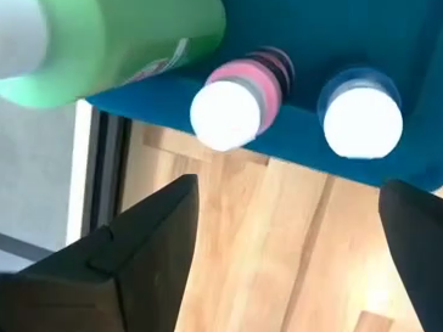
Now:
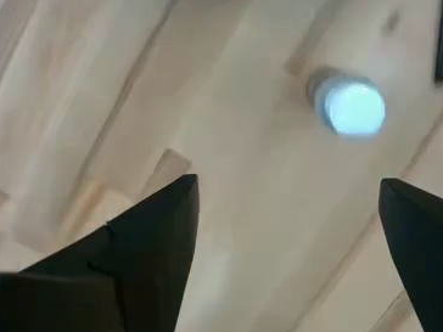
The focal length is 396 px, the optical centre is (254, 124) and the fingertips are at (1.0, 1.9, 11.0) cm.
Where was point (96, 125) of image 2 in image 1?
[282, 304]
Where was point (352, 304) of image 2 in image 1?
out of view
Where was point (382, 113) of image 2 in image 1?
out of view
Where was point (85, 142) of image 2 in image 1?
[274, 322]
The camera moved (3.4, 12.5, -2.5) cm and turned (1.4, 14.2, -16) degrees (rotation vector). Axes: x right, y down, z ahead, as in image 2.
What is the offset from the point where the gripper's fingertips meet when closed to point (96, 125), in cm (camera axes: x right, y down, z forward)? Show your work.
Match in image 1: (282, 304)
Lens distortion: small
Without the rotation = (282, 304) rotated by (-1.4, -14.2, 16) degrees = (129, 308)
Shift in y = 308 - 125 = 183 px
Pixels from centre = 308 - 124 = 184 px
Depth = (focal length * move down - pixels from centre * move ahead) / shift = (396 * 12.5 - 184 * (-2.5)) / 183 = (4950 - (-460)) / 183 = 5410 / 183 = 29.6 cm
Right of the camera = (x - centre x) * depth / focal length = (96 - 254) * 29.6 / 396 = -11.8 cm
Down from the camera = (y - centre y) * depth / focal length = (125 - 124) * 29.6 / 396 = 0.1 cm
Offset = (right, down, depth) - fingertips = (-11.8, 0.1, 29.6) - (1.0, 1.9, 11.0) = (-12.8, -1.8, 18.6) cm
Would closing now pinch that exact spot? no
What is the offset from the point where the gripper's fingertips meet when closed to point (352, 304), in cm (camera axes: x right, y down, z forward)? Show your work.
Match in image 1: out of view, so can't triangulate
Depth by eye: about 32.0 cm
Right of the camera: about 8.0 cm
Down from the camera: about 14.7 cm
Offset = (right, down, depth) - fingertips = (8.0, 14.7, 32.0) - (1.0, 1.9, 11.0) = (7.0, 12.8, 21.0) cm
Would closing now pinch that exact spot? no
